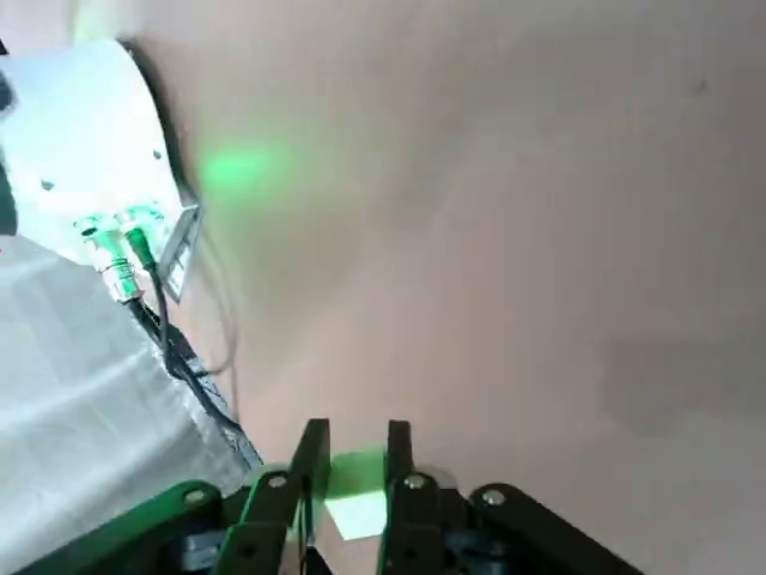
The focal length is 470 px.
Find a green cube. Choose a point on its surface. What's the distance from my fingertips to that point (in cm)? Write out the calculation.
Where the fingertips would meet: at (360, 444), depth ≈ 15.6 cm
Green cube: at (356, 513), depth ≈ 14.0 cm
Ahead = object depth - fingertip depth = 14.0 - 15.6 = -1.6 cm
Right of the fingertips ≈ -0.1 cm
Down from the fingertips ≈ 1.6 cm
Straight-line distance = √(ahead² + right² + down²) = √((-1.6)² + (-0.1)² + 1.6²) = 2.3 cm
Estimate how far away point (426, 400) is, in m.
0.271
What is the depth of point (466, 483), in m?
0.272
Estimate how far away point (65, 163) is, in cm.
32.8
